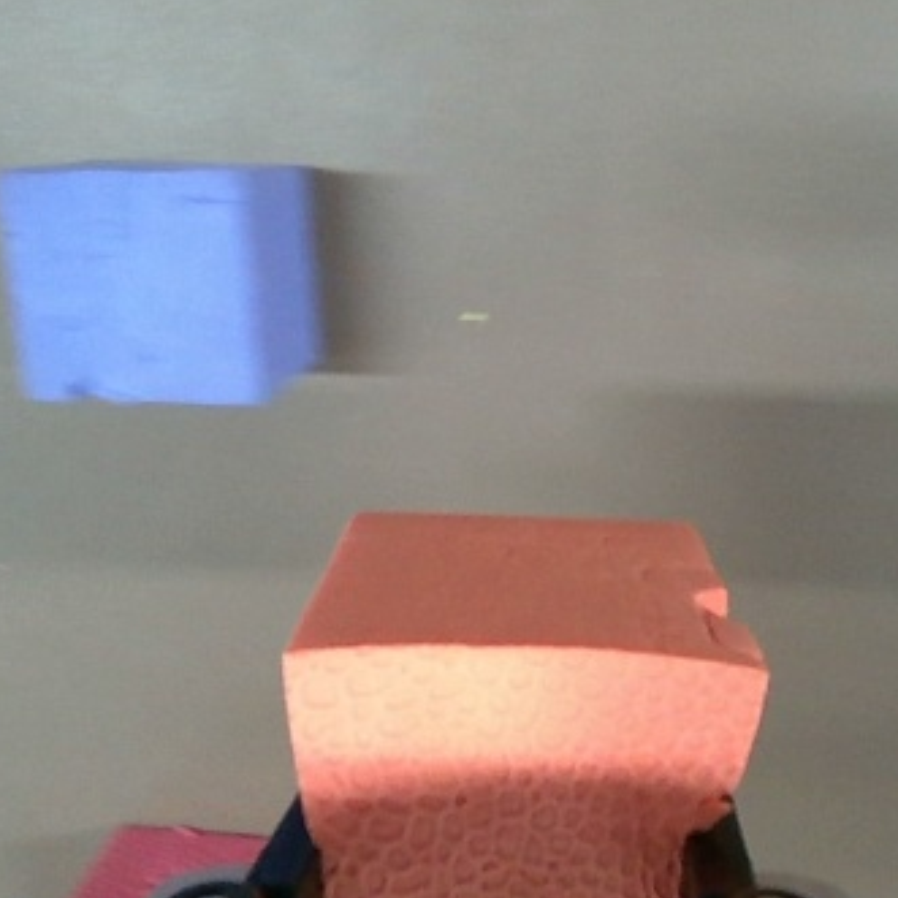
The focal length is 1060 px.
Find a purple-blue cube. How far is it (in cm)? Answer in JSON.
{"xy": [153, 286], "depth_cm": 26.1}
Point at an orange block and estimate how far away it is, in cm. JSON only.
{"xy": [522, 725], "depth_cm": 13.1}
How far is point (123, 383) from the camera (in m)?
0.27
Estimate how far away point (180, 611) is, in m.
0.35
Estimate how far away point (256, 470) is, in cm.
33.6
